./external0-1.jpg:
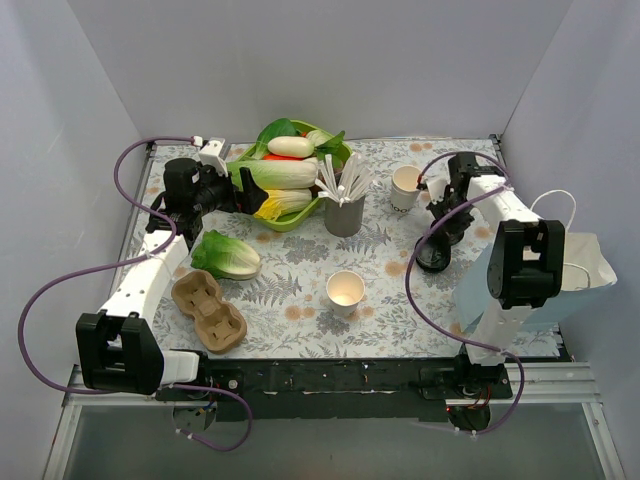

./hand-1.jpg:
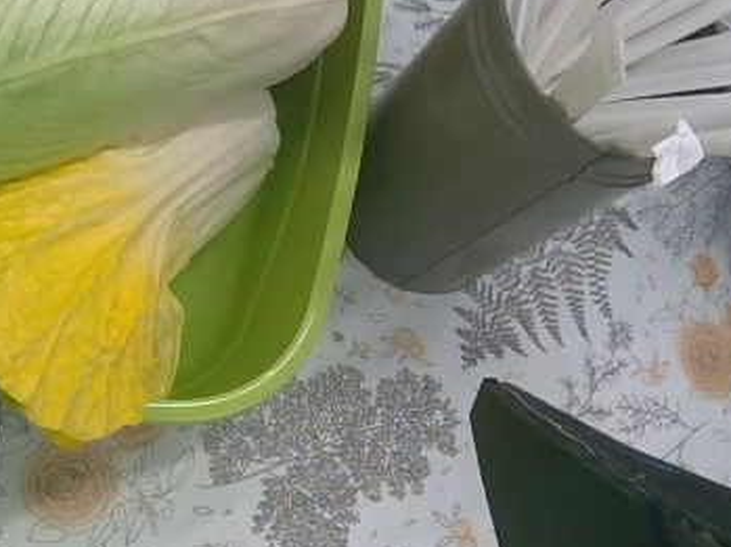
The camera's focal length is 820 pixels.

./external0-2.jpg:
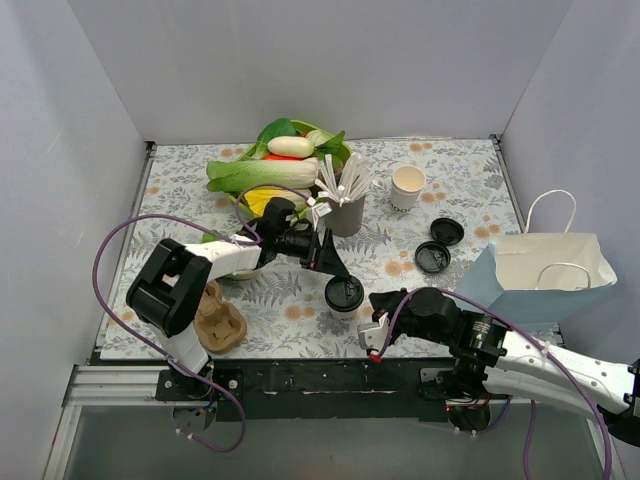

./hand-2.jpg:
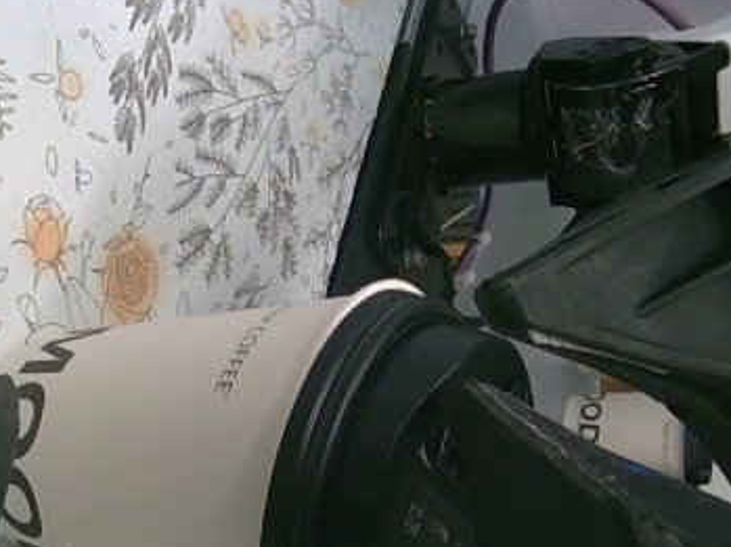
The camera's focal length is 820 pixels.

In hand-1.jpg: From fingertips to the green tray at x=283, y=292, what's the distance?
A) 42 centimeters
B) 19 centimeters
B)
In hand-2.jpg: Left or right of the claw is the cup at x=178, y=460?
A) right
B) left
B)
